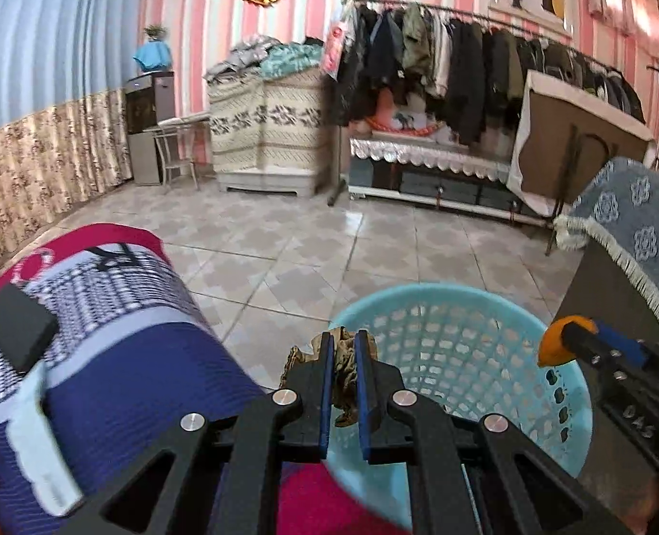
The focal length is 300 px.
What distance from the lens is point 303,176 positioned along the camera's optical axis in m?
1.828

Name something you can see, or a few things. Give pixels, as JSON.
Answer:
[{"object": "crumpled brown scrap", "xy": [343, 375]}, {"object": "dark flat case", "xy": [17, 330]}]

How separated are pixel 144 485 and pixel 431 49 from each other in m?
1.815

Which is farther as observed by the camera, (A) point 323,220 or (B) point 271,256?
(A) point 323,220

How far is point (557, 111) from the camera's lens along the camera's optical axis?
1.054 metres

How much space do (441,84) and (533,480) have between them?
67.12 inches

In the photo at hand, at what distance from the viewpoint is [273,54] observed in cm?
145.3

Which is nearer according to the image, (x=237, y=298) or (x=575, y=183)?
(x=237, y=298)

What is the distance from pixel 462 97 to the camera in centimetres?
128.5

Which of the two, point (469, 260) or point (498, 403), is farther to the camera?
point (469, 260)

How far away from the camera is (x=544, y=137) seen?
1144 millimetres

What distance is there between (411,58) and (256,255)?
1323mm

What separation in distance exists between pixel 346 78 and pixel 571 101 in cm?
127.0

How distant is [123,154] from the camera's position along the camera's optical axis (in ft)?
7.063

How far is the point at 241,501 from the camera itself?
0.039 m

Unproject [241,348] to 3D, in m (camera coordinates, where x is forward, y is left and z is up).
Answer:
(0.851, 0.269, -0.245)

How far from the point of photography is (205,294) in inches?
41.48

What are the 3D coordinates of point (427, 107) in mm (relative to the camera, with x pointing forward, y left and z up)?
(1742, -661, 1102)
